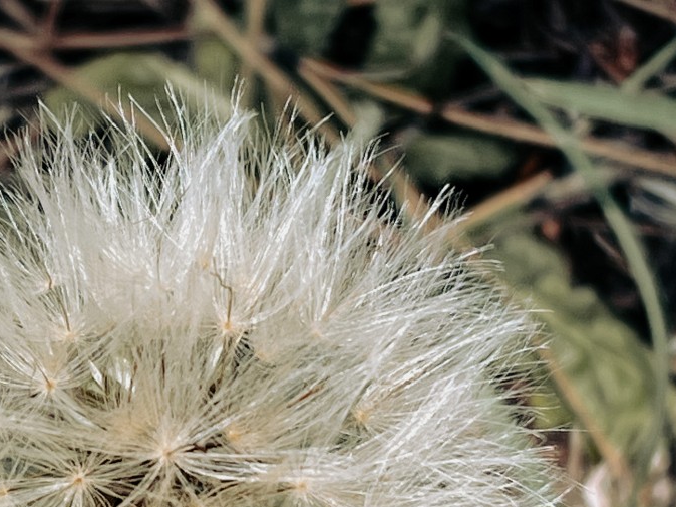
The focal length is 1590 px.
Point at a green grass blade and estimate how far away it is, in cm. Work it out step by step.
Pixel: (609, 214)
Opposite edges: (470, 40), (666, 436)
Span in pixels = sqrt((666 - 470)^2 + (436 - 40)^2) = 442 px
Physical span ≈ 3.3 cm
Depth = focal length * physical span / span in pixels = 1590 * 3.3 / 442 = 11.9 cm
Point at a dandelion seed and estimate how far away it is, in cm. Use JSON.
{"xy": [155, 502], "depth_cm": 9.2}
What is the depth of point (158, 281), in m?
0.093
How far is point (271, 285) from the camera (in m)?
0.095
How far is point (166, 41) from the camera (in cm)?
12.7
